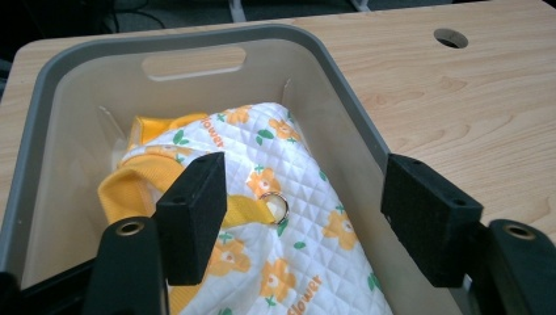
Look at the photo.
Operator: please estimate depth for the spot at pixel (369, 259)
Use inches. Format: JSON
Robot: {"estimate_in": 7.9}
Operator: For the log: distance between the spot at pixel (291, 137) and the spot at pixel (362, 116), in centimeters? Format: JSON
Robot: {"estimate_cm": 6.3}
